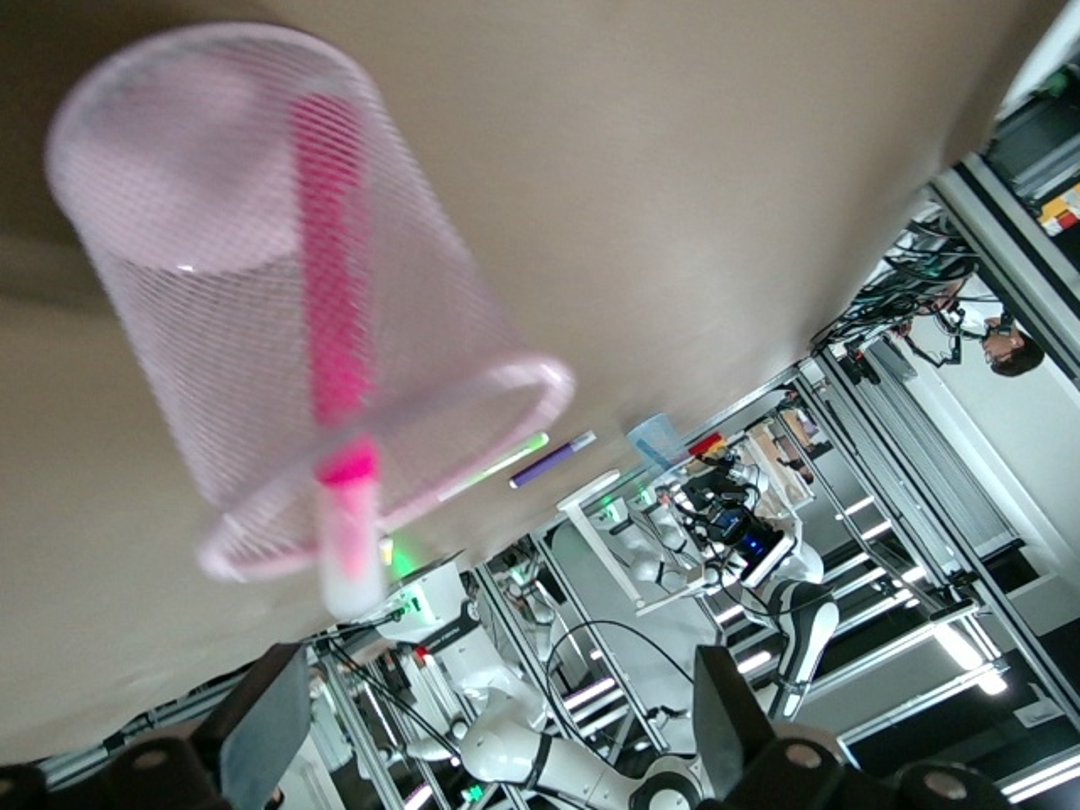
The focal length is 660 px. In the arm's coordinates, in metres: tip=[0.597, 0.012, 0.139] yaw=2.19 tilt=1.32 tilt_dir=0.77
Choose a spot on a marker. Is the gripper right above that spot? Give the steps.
Marker: pixel (334, 286)
Going straight down, the gripper lands at: (387, 456)
Offset right in the picture: about 0.014 m (measured in the arm's xy plane; from this camera angle, the point appears left of the landing spot)
Offset up in the picture: about 0.045 m
Picture right, in the arm's axes = (cos(yaw), sin(yaw)) = (cos(2.19), sin(2.19)) = (-0.580, 0.814)
Picture up, in the arm's axes = (-sin(yaw), cos(yaw)) = (-0.814, -0.580)
Move = offset right * picture right + offset up * picture up = 0.014 * (-0.580, 0.814) + 0.045 * (-0.814, -0.580) = (-0.045, -0.015) m
New position = tip + move = (0.597, 0.012) + (-0.045, -0.015) = (0.552, -0.003) m
Distance to move = sqrt((-0.045)^2 + (-0.015)^2) = 0.047 m
Lined up (within 0.02 m)? 0.047 >= 0.02, so no
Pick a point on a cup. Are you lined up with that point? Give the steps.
Cup: pixel (203, 221)
Going straight down, the gripper lands at: (387, 456)
Offset right in the picture: about -0.004 m
Offset up in the picture: about 0.041 m
Picture right, in the arm's axes = (cos(yaw), sin(yaw)) = (cos(2.19), sin(2.19)) = (-0.580, 0.814)
Picture up, in the arm's axes = (-sin(yaw), cos(yaw)) = (-0.814, -0.580)
Move = offset right * picture right + offset up * picture up = -0.004 * (-0.580, 0.814) + 0.041 * (-0.814, -0.580) = (-0.031, -0.027) m
New position = tip + move = (0.597, 0.012) + (-0.031, -0.027) = (0.566, -0.015) m
Distance to move = sqrt((-0.031)^2 + (-0.027)^2) = 0.041 m
Lined up (within 0.02 m)? 0.041 >= 0.02, so no
